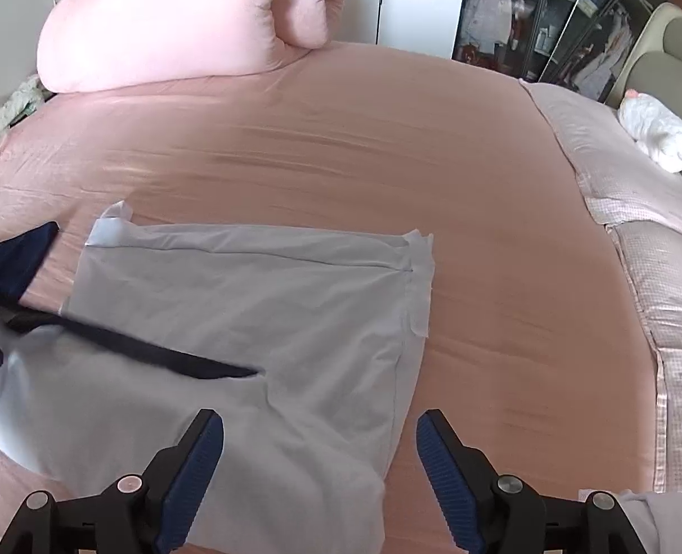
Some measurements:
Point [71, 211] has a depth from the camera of 14.1in.
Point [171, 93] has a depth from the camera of 24.0in.
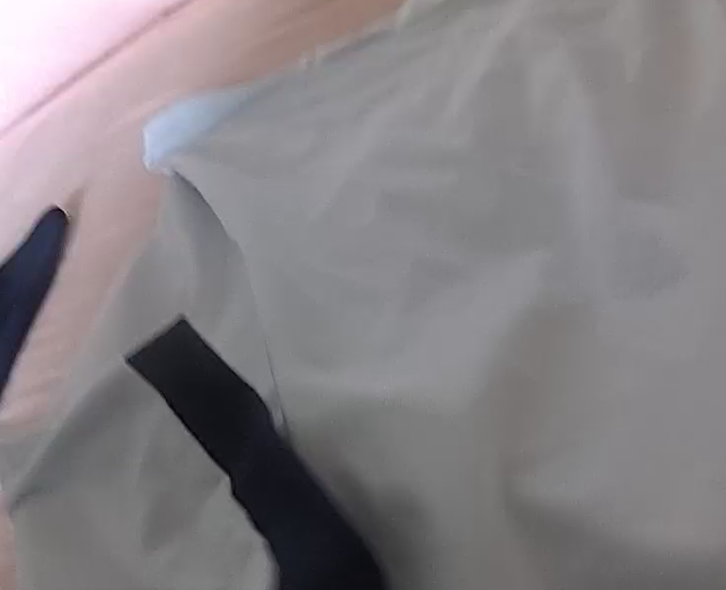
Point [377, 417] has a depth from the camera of 5.0in.
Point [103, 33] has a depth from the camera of 29.5in.
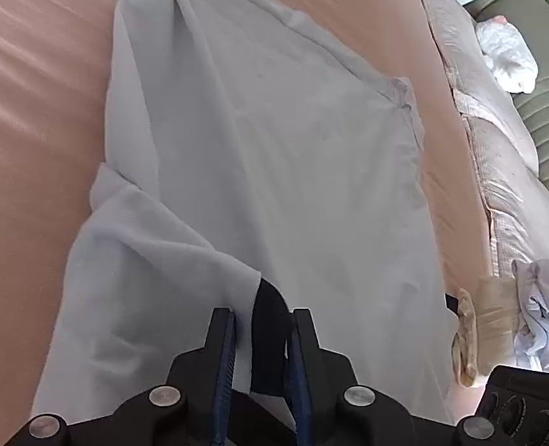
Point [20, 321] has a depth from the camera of 5.1in.
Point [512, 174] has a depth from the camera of 27.8in.
